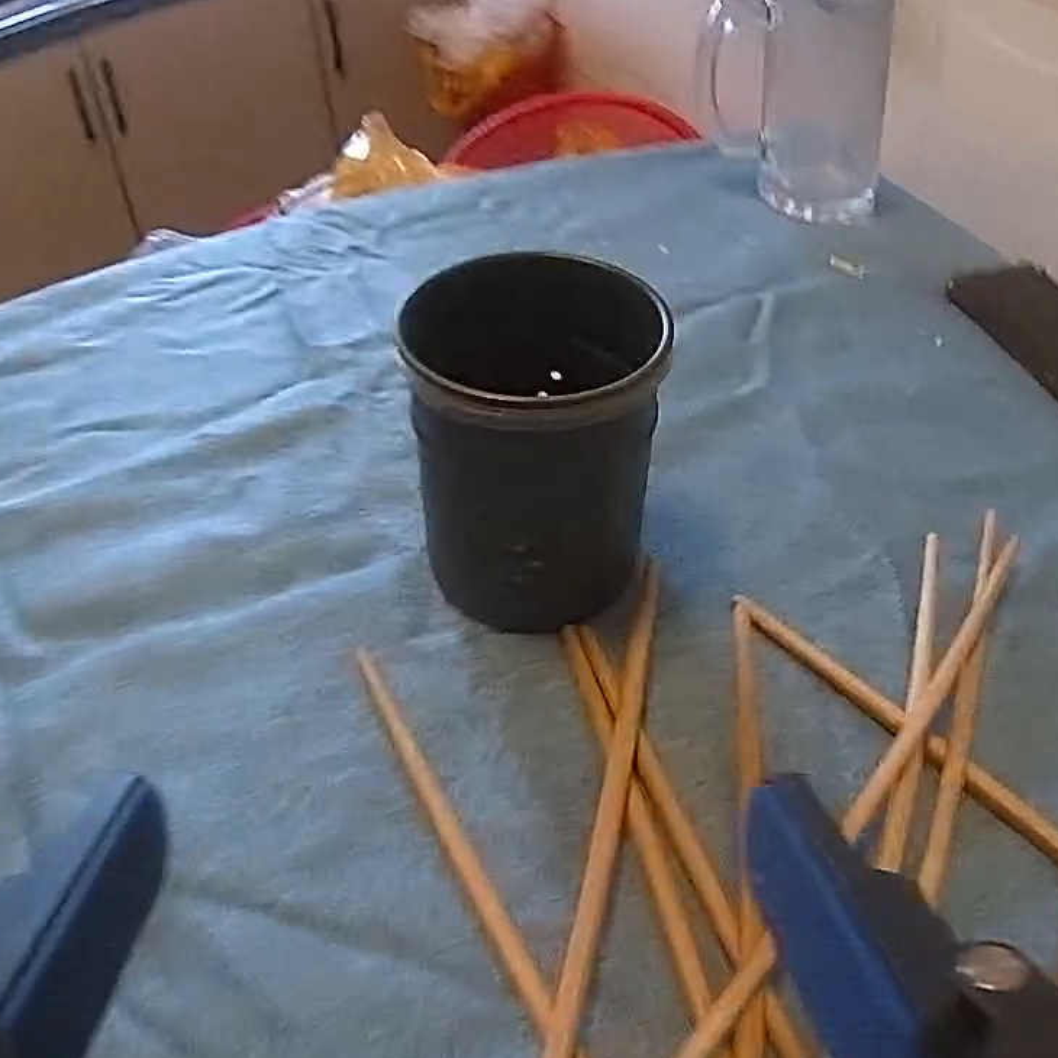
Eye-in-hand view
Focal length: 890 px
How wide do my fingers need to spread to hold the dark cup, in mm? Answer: 67 millimeters
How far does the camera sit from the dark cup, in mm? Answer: 291 millimeters
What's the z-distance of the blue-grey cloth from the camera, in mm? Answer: 351 millimeters
